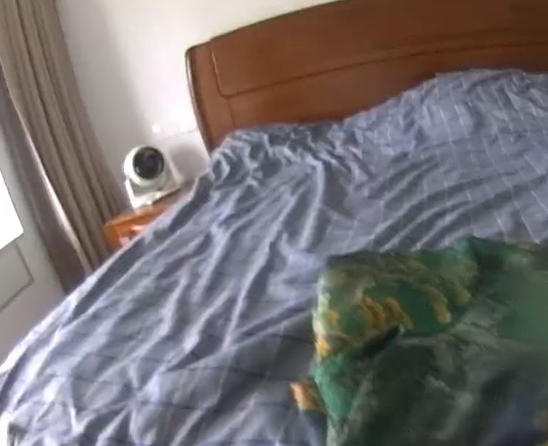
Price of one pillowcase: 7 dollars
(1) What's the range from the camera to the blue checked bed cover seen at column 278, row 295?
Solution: 1.9 ft
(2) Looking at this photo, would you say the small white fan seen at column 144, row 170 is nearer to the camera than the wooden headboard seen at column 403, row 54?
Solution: No
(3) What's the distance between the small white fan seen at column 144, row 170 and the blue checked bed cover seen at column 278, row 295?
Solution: 5.3 ft
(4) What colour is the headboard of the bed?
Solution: The headboard is brown.
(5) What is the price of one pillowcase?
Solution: One pillowcase costs 7 dollars.
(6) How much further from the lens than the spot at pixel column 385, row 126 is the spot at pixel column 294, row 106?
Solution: 1.2 ft
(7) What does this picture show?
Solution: It shows a bedroom with a covered bed, a patterned fabric item lying on it, and a bedside table holding a small round device by a curtain.
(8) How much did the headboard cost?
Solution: Can't tell from the photo.
